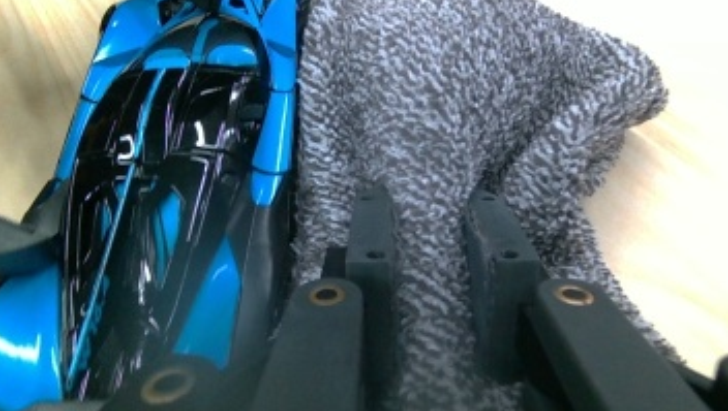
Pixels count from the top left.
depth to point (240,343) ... 0.084 m
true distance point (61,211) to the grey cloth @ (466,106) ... 0.093 m
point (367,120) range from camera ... 0.089 m
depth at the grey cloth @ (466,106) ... 0.084 m
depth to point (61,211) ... 0.105 m
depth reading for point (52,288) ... 0.098 m
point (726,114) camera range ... 0.130 m
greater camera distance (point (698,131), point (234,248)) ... point (698,131)
